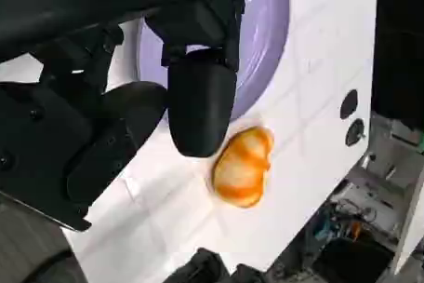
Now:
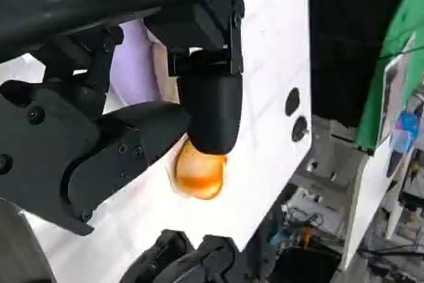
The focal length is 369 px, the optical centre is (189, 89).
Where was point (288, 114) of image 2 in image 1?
[344, 116]
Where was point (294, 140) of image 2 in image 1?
[347, 144]
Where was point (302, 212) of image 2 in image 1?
[354, 205]
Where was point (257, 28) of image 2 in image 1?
[315, 27]
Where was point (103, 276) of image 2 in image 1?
[136, 275]
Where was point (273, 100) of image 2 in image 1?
[328, 102]
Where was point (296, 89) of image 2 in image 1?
[354, 91]
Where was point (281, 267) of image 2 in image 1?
[326, 257]
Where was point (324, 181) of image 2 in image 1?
[380, 180]
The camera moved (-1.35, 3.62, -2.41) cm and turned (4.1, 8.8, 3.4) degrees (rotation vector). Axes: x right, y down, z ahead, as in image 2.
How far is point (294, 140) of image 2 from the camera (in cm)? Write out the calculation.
Match in image 1: (347, 144)
Lens distortion: small
Without the rotation = (347, 144) rotated by (-4.1, -8.8, -3.4) degrees = (289, 160)
Parallax in y = 160 - 140 = 20 px
Pixels from centre = 160 - 89 = 71 px
Depth = (focal length × move down - pixels from centre × move ahead) / parallax = (369 × 3.62 - 71 × (-2.41)) / 20 = (1335.78 - (-171.11)) / 20 = 1506.89 / 20 = 75.3 cm
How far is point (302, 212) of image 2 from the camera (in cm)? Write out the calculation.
Match in image 1: (354, 205)
Lens distortion: small
Without the rotation = (354, 205) rotated by (-4.1, -8.8, -3.4) degrees = (300, 219)
Parallax in y = 219 - 212 = 7 px, too small to triangulate
Depth ≈ 239.7 cm
